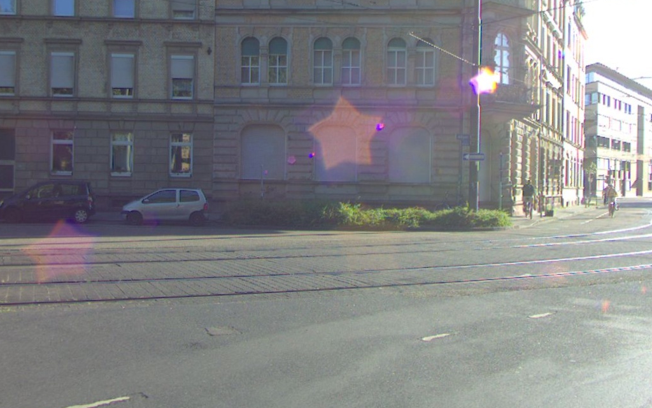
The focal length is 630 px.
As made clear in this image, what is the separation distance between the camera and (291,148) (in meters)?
29.6

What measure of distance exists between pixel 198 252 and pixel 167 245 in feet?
3.68

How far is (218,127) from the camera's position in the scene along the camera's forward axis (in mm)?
29189

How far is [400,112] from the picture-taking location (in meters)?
30.0

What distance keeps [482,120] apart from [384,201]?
27.2 feet

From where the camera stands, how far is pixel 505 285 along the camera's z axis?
29.6 ft

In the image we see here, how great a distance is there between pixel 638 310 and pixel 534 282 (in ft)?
5.25

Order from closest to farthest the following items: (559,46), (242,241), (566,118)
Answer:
(242,241) < (559,46) < (566,118)

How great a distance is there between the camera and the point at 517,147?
36667 millimetres

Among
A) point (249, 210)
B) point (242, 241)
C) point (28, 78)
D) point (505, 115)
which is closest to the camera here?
point (242, 241)

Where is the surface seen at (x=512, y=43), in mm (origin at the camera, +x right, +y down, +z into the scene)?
(8537, -7202, 30544)

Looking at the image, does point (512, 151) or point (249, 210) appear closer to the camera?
point (249, 210)

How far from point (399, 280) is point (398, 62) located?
2238cm

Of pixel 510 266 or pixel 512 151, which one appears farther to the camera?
pixel 512 151

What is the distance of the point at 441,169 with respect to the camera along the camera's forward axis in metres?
30.3

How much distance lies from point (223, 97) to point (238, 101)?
2.41 feet

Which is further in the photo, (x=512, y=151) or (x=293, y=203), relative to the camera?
(x=512, y=151)

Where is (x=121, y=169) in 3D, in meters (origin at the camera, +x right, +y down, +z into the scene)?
(-9.60, -1.56, 28.50)

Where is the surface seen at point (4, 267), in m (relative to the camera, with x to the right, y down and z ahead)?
(-4.77, 0.92, 8.80)

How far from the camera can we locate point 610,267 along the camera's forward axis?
12276 mm

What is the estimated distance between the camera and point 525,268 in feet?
36.9

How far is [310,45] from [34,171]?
14180 millimetres

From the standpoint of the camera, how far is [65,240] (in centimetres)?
1246
